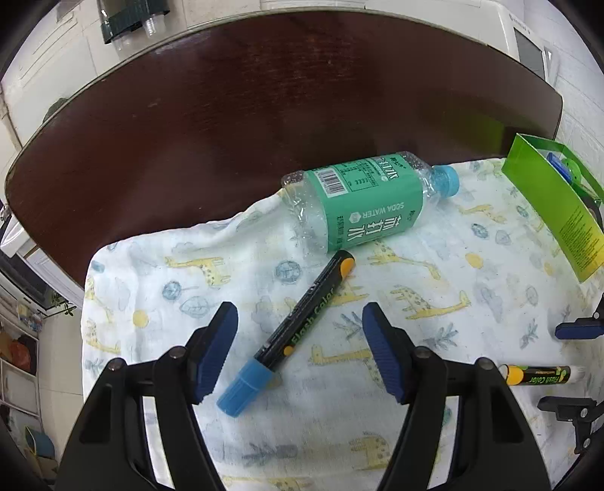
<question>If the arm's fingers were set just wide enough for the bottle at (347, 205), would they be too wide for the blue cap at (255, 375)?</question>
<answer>yes</answer>
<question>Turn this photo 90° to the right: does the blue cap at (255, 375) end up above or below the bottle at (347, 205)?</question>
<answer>above</answer>
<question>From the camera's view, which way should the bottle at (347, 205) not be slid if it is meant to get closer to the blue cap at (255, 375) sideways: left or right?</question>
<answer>right</answer>
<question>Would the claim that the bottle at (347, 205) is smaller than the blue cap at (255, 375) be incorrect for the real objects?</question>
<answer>yes</answer>
